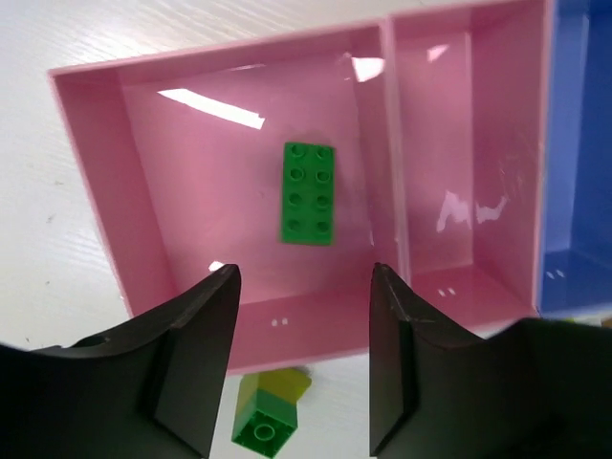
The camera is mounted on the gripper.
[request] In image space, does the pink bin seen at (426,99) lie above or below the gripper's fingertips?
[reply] Above.
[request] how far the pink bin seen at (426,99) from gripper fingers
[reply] ~0.157 meters.
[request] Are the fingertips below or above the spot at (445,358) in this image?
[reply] Above.
